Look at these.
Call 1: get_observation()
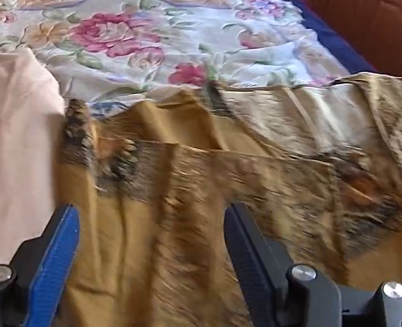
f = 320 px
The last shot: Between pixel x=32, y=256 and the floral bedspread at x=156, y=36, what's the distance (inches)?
roughly 35.7in
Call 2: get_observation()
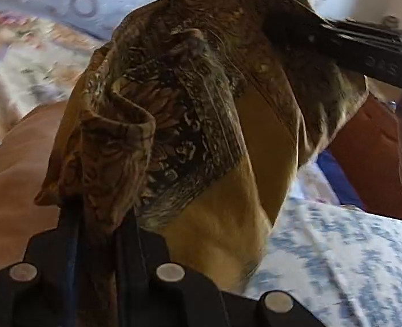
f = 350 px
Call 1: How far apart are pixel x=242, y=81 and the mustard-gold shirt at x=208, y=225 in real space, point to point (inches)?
Around 24.6in.
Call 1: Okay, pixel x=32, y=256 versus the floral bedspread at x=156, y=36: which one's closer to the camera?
Pixel x=32, y=256 is closer.
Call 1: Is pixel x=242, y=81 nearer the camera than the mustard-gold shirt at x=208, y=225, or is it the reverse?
The closer one is the mustard-gold shirt at x=208, y=225.
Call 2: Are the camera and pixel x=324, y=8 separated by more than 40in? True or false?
true
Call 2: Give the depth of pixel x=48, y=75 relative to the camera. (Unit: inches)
35.5in.
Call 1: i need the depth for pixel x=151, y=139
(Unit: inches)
It's roughly 9.0in from the lens.
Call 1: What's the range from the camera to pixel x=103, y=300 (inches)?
5.8in, roughly.
